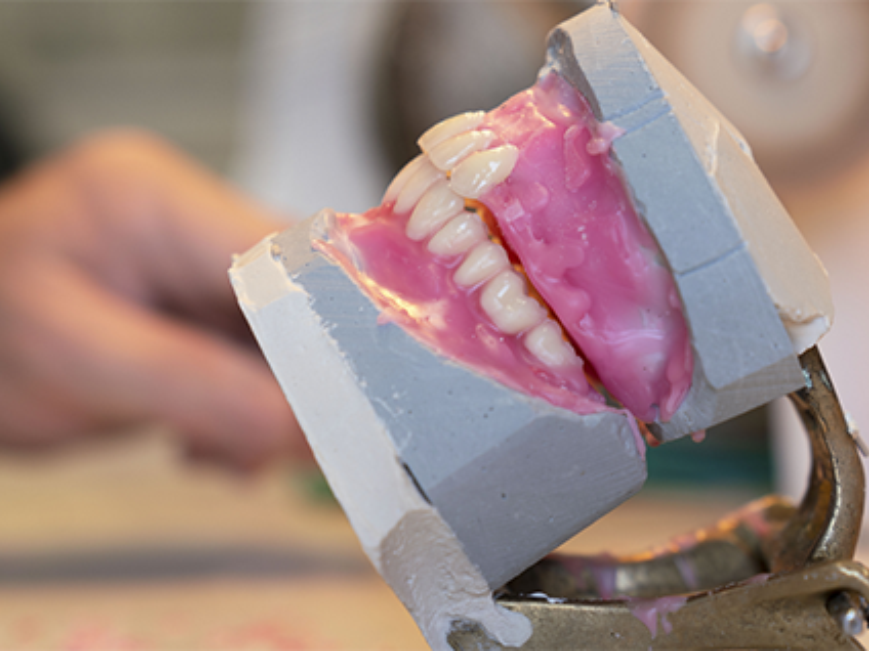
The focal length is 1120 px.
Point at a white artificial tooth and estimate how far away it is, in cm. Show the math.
Pixel: (482, 170)
Edges: (451, 187), (517, 150)
Size in the image = sqrt((517 - 451)^2 + (187 - 150)^2) = 76 px
Physical size ≈ 1.1 cm
Depth = focal length * physical size / size in the image = 1120 * 1.1 / 76 = 16.2 cm
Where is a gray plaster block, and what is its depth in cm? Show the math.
Pixel: (445, 416)
Edges: (240, 261), (589, 523)
Size in the image = sqrt((589 - 240)^2 + (523 - 261)^2) = 436 px
Physical size ≈ 6.0 cm
Depth = focal length * physical size / size in the image = 1120 * 6.0 / 436 = 15.4 cm
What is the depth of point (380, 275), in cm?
16.6
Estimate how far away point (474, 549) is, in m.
0.16
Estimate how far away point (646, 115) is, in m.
0.15
